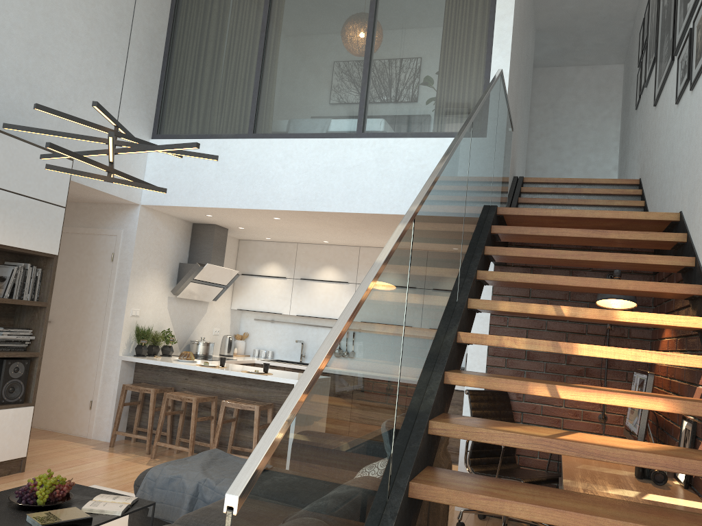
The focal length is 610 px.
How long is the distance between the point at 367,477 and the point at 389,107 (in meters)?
4.39

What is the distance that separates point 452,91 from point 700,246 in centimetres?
286

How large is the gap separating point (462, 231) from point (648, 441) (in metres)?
2.59

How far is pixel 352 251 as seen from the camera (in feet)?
25.2

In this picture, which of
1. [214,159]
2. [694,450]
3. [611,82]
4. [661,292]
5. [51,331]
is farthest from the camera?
[611,82]

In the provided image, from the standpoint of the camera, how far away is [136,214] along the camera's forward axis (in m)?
6.28

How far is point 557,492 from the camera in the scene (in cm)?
208

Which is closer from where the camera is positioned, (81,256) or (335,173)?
(335,173)

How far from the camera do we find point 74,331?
632 cm

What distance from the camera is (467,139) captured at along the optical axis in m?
2.98

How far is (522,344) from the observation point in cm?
269

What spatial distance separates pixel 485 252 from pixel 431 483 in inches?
70.8

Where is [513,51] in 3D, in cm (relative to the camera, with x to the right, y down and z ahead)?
(145, -189, 543)

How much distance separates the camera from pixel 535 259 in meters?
3.52

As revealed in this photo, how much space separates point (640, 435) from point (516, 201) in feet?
8.67

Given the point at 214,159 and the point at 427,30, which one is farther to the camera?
the point at 427,30

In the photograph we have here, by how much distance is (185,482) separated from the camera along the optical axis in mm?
3461

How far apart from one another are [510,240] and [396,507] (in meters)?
2.46

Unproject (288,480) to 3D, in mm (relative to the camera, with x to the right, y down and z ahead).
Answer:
(-122, 427, 1192)

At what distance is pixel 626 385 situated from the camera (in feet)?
15.1

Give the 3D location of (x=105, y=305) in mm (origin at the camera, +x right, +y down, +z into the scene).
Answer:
(-2523, 433, 6241)

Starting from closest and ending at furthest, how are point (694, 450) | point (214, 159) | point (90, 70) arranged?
point (694, 450)
point (214, 159)
point (90, 70)

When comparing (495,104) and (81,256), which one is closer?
(495,104)
